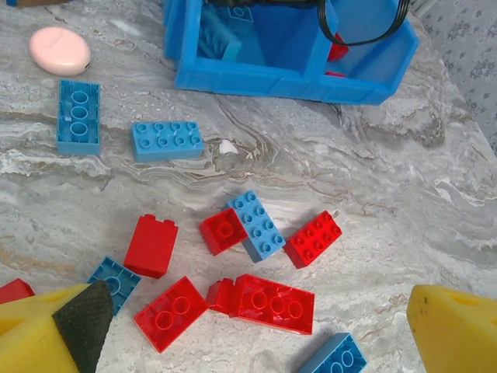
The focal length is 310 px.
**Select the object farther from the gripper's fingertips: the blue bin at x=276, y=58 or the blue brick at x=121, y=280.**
blue bin

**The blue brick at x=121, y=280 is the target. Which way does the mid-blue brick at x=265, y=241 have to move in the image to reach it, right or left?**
left

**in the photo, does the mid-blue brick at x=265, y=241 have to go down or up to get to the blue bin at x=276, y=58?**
up

